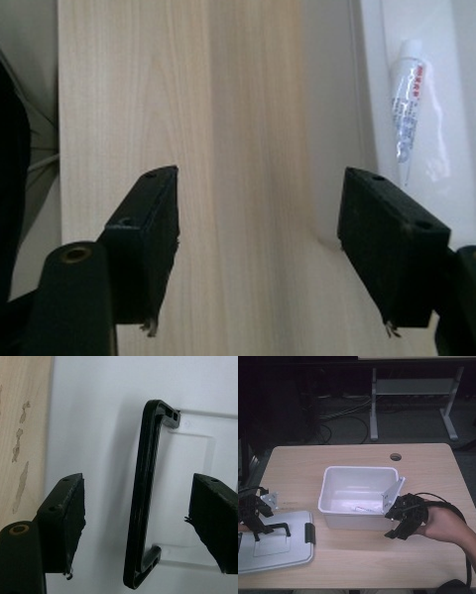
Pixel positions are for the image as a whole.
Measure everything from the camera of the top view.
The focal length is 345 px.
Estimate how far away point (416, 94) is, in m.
0.25
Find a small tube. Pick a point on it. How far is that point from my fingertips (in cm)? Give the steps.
Where the fingertips would meet: pixel (253, 186), depth ≈ 11.2 cm
Small tube: pixel (407, 101), depth ≈ 25.2 cm
Ahead = object depth - fingertip depth = 25.2 - 11.2 = 14.0 cm
Right of the fingertips ≈ 12.5 cm
Down from the fingertips ≈ -5.3 cm
Total distance = √(ahead² + right² + down²) = √(14.0² + 12.5² + (-5.3)²) = 19.5 cm
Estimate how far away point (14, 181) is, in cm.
30.3
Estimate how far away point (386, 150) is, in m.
0.14
